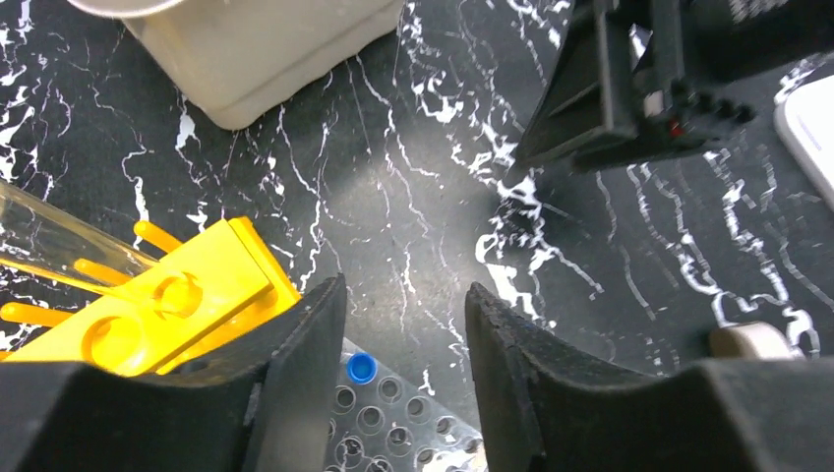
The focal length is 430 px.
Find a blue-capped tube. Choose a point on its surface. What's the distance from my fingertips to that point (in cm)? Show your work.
Where the fingertips would meet: at (402, 290), depth ~ 14.9 cm
Blue-capped tube: at (363, 369), depth ~ 25.7 cm
Ahead = object depth - fingertip depth = 25.7 - 14.9 = 10.8 cm
Right of the fingertips ~ -2.5 cm
Down from the fingertips ~ 6.0 cm
Total distance = sqrt(ahead**2 + right**2 + down**2) = sqrt(10.8**2 + (-2.5)**2 + 6.0**2) = 12.6 cm
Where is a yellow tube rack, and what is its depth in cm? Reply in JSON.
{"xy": [167, 304], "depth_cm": 18.0}
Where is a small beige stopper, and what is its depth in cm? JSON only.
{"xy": [752, 341], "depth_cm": 25.5}
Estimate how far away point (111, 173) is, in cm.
29.2
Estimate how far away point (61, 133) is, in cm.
29.8
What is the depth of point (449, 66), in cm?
33.7
